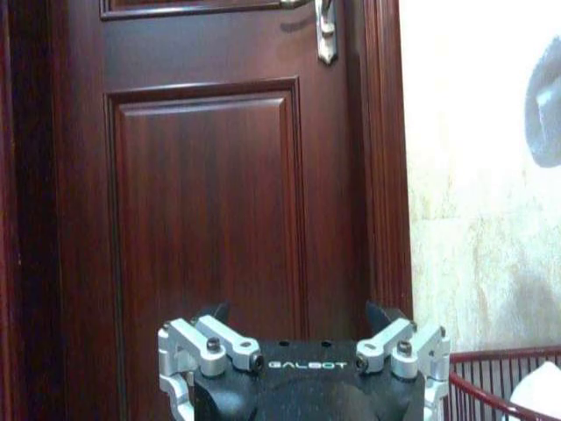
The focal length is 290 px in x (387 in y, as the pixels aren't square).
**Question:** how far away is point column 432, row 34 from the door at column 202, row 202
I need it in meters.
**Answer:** 0.559 meters.

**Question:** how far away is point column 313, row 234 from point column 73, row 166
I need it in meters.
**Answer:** 0.566 meters.

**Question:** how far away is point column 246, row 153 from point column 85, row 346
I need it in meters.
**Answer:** 0.502 meters.

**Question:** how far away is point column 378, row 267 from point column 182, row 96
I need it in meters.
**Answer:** 0.516 meters.

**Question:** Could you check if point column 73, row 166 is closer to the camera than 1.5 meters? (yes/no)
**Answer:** Yes.

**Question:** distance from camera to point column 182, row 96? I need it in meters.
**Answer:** 0.656 meters.

